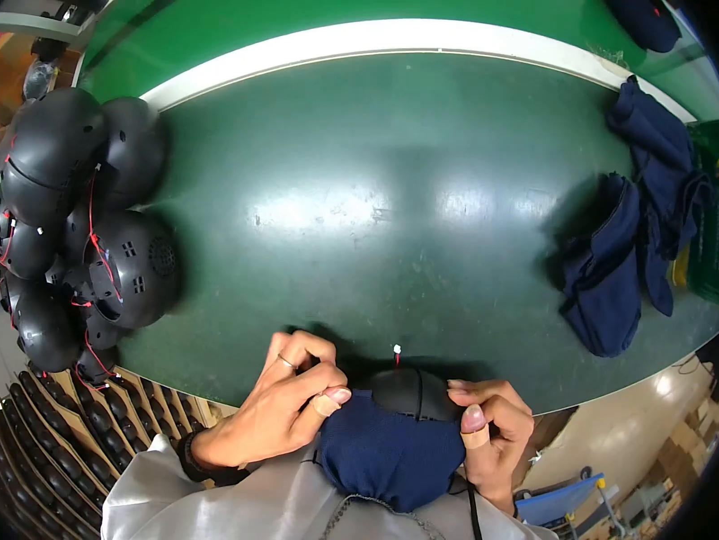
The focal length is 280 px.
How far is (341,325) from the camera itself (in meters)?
0.261

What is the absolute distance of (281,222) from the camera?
0.243 meters

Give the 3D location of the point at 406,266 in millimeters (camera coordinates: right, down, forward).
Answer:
(41, -3, 238)

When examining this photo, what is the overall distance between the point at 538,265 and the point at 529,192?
2.68 inches

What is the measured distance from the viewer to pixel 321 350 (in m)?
0.239

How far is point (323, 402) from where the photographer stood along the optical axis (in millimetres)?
214

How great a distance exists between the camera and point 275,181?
23.2 cm

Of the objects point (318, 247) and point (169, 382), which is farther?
point (169, 382)

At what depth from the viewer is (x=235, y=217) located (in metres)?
0.245

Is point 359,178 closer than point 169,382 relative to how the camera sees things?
Yes

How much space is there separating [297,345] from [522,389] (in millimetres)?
252

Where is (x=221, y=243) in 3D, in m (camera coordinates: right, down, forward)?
(-0.141, -0.026, 0.255)

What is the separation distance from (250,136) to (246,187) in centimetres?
4.9

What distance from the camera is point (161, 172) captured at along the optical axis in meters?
0.234

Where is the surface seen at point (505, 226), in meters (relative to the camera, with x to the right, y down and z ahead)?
(0.130, -0.037, 0.218)

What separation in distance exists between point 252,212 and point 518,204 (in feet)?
0.804

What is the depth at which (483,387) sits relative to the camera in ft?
0.673

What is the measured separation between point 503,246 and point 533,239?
1.34 inches

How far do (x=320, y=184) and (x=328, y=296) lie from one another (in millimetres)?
102

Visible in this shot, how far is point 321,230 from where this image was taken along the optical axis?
24.1 cm
